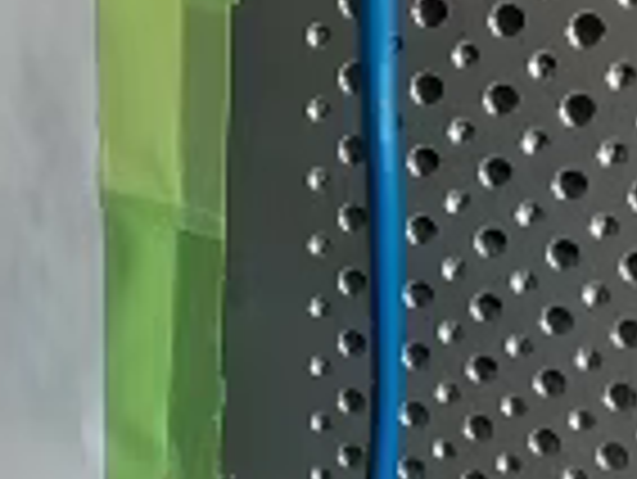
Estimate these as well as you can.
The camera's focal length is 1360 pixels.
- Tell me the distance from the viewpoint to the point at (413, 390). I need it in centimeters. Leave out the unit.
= 40.0
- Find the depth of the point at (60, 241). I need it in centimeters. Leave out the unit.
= 43.0
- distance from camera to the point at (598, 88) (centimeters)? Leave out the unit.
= 34.2
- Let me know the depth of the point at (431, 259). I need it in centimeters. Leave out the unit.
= 38.0
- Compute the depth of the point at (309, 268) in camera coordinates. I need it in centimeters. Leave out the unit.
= 39.6
